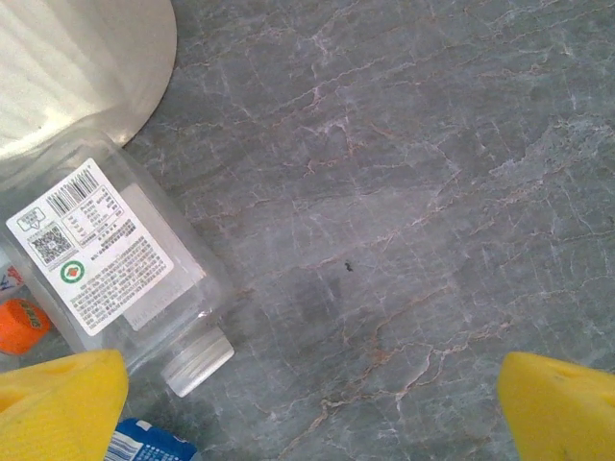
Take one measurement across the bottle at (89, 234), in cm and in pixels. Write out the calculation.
Actual size ≈ 16.9 cm
Opposite edges: (27, 157), (205, 379)
Apparent size = √((205 − 27)² + (379 − 157)²) = 285 px
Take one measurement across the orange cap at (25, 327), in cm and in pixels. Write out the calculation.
Actual size ≈ 3.1 cm
Opposite edges: (25, 301), (25, 351)
Apparent size = 351 − 301 = 50 px
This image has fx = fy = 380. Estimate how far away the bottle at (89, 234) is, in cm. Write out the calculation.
Distance from the camera = focal length × actual size ÷ apparent size = 380 × 16.9 ÷ 285 = 22.5 cm
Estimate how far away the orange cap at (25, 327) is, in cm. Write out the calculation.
Distance from the camera = focal length × actual size ÷ apparent size = 380 × 3.1 ÷ 50 = 23.6 cm
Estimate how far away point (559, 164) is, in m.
0.267
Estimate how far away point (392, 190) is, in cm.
26.6
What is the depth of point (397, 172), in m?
0.268
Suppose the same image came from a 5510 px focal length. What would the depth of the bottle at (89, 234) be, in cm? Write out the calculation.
Distance from the camera = focal length × actual size ÷ apparent size = 5510 × 16.9 ÷ 285 = 326.7 cm
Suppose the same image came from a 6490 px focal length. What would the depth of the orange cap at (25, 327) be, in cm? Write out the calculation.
Distance from the camera = focal length × actual size ÷ apparent size = 6490 × 3.1 ÷ 50 = 402.4 cm
